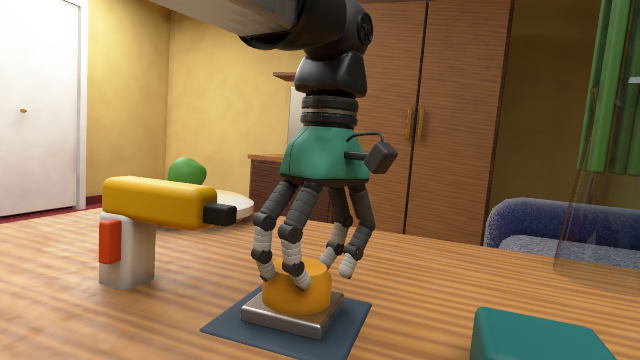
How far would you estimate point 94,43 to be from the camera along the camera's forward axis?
4.057m

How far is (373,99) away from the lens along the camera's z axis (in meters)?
2.946

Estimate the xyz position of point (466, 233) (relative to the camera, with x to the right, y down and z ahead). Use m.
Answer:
(1.118, 0.408, 2.793)

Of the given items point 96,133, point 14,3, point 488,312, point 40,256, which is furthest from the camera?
point 96,133

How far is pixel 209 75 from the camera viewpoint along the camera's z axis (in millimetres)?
4951

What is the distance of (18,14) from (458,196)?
404.9 centimetres

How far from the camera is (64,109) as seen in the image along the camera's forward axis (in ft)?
12.099

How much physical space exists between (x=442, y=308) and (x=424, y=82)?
8.544 feet

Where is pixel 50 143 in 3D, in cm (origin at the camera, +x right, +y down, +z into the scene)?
(-264.5, -35.8, 359.3)

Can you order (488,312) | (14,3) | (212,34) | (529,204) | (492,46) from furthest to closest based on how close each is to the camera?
(212,34)
(14,3)
(492,46)
(529,204)
(488,312)

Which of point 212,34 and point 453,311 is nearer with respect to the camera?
point 453,311

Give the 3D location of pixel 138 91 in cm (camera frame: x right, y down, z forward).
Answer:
(-232.9, -113.6, 469.8)

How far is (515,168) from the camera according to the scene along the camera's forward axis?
151.30 inches

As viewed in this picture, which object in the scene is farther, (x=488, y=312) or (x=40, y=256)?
(x=40, y=256)

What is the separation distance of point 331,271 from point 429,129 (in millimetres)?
2467

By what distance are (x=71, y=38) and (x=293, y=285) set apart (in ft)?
14.448

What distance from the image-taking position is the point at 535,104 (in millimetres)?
3742

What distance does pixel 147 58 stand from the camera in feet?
15.678

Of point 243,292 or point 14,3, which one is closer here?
point 243,292

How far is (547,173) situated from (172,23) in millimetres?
5038

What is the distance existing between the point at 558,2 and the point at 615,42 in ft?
12.834

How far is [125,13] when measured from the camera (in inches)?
172.92

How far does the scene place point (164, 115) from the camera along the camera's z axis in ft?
16.969
